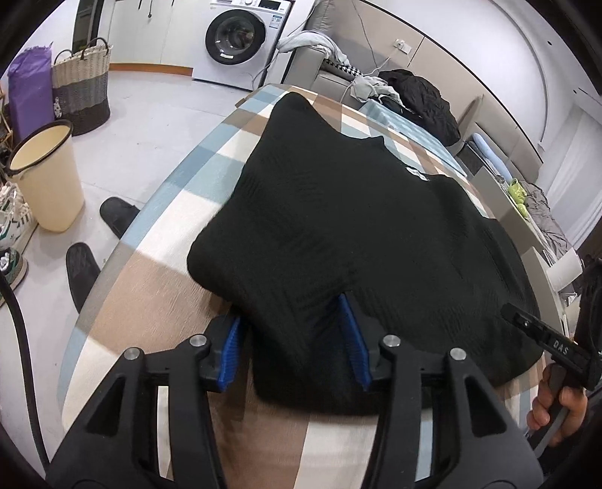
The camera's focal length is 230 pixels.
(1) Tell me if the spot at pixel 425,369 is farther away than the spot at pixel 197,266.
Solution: no
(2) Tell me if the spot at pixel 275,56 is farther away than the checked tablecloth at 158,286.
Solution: yes
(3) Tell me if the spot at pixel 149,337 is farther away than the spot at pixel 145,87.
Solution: no
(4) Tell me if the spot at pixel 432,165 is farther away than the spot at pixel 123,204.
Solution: no
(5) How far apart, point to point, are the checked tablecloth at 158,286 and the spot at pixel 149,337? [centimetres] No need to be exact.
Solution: 3 cm
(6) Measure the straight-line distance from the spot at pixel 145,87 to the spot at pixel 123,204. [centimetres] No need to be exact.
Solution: 137 cm
